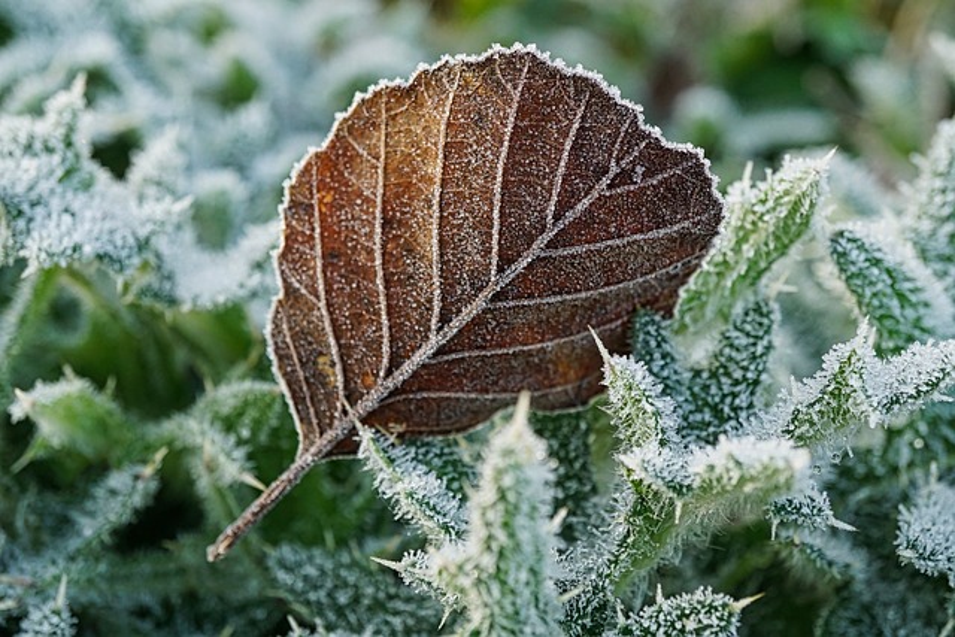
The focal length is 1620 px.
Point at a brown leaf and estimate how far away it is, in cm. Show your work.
Pixel: (475, 252)
Opposite edges: (211, 548), (654, 132)
Apparent span = sqrt((654 - 211)**2 + (548 - 132)**2) = 608 px
Physical span ~ 7.0 cm
Distance from the camera = focal length * physical span / apparent span = 1620 * 7.0 / 608 = 18.7 cm
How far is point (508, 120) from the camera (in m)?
0.18
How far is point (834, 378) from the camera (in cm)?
17.8
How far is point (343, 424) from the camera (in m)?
0.19
